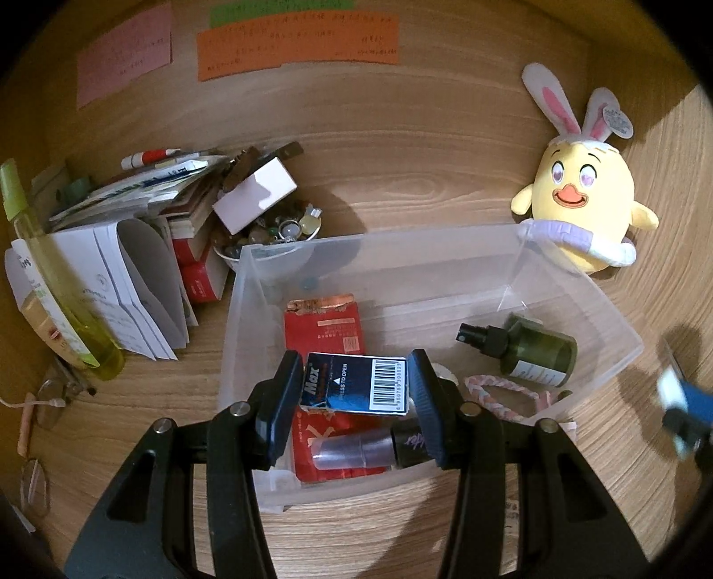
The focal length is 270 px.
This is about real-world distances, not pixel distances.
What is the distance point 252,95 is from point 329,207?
15.9 centimetres

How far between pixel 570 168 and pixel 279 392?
354mm

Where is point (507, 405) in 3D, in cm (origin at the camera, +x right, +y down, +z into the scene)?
(11.0, 8.6, 16.5)

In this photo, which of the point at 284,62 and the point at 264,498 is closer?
the point at 264,498

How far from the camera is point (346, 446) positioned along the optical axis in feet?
0.431

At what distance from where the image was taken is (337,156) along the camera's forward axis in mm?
274

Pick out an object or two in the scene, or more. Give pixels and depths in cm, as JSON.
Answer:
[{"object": "dark blue barcoded carton", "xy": [354, 386], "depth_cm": 11.9}]

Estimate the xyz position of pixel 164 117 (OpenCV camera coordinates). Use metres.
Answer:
(-0.205, -0.182, 0.195)

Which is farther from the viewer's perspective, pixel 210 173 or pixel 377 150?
pixel 377 150

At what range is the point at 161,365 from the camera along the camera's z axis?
0.624ft

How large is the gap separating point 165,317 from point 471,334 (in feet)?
0.766

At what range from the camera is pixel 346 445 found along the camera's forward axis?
132 mm

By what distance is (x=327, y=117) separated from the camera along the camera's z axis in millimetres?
243

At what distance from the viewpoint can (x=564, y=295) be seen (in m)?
0.188

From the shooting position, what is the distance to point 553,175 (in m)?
0.251

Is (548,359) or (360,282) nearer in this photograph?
(548,359)

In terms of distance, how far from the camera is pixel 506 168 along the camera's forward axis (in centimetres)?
31.1

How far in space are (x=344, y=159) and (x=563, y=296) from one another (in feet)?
0.853
